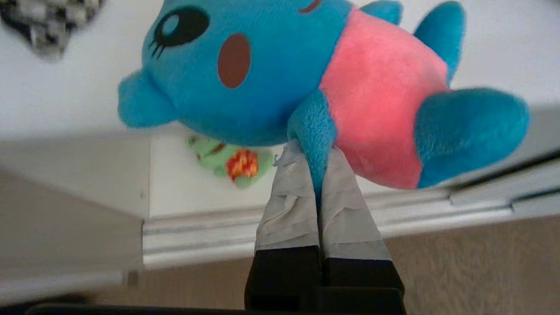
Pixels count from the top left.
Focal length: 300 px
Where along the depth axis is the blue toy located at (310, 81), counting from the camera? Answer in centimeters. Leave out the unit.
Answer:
11.8
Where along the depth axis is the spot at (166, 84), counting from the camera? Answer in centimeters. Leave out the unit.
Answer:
12.0
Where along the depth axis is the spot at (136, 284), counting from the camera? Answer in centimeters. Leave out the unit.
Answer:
69.1
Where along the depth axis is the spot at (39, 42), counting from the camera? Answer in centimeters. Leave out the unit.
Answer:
24.5
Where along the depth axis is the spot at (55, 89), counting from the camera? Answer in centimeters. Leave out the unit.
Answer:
25.0
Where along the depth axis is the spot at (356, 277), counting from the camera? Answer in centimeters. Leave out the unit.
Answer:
7.4
